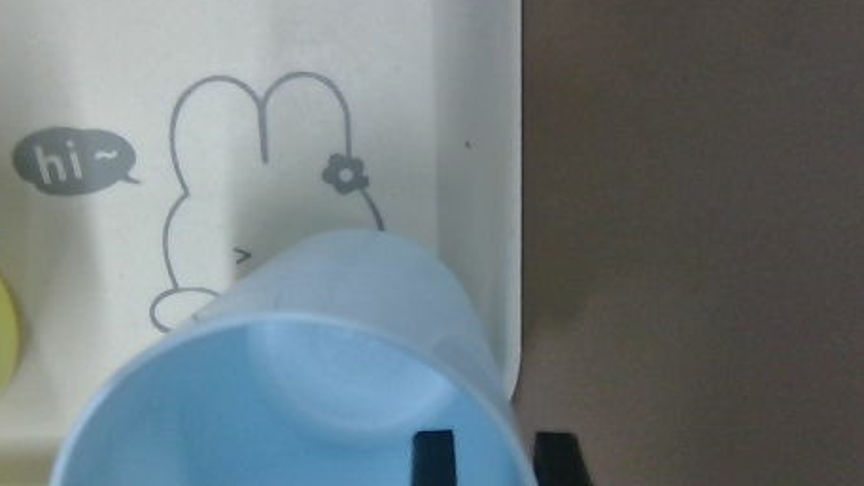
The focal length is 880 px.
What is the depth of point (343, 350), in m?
0.216
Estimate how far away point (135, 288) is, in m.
0.213
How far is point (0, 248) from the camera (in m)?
0.210
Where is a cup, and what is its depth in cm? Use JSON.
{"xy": [250, 437], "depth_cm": 20.3}
